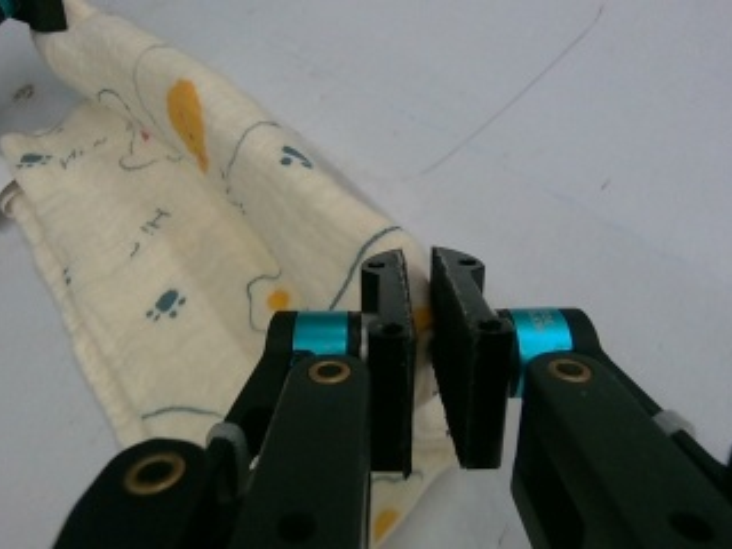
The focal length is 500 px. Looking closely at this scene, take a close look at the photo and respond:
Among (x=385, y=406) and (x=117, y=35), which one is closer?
(x=385, y=406)

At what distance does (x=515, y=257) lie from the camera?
0.167 m

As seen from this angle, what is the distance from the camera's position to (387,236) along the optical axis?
129 mm

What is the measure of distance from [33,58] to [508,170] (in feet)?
1.237

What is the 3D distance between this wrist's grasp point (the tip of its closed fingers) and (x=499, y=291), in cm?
6.1

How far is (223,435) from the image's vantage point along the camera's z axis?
0.214ft

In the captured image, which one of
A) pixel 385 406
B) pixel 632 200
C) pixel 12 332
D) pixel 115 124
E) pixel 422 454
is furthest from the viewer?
pixel 115 124

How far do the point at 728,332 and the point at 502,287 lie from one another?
0.206 feet

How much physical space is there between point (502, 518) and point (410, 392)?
0.242 feet

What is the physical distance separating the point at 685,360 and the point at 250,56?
10.19 inches

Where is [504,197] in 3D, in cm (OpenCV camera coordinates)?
(5.0, -2.8, 18.1)

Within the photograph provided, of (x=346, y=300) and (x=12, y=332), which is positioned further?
(x=12, y=332)

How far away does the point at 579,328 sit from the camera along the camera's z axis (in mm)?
81

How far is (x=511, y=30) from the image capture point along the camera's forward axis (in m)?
0.228

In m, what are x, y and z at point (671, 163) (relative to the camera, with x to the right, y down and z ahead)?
(0.104, -0.038, 0.168)

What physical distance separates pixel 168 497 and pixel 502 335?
0.050 m

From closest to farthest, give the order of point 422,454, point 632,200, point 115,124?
point 422,454, point 632,200, point 115,124

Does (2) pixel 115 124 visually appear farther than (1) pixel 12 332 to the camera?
Yes

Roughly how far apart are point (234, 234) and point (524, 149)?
0.397 ft

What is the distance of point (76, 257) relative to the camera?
0.229 meters

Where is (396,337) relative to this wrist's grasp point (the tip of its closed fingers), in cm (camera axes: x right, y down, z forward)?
(-0.4, 0.3, -3.7)

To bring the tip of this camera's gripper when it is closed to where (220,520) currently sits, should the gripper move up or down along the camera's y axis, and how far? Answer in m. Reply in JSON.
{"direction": "down", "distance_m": 0.022}

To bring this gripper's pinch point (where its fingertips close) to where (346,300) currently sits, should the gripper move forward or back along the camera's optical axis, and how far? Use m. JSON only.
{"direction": "forward", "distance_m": 0.028}

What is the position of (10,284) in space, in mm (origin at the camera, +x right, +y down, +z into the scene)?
(-172, 5, 238)

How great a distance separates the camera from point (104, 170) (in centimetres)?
25.9

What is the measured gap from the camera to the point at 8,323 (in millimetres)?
224

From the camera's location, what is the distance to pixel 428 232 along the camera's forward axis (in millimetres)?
182
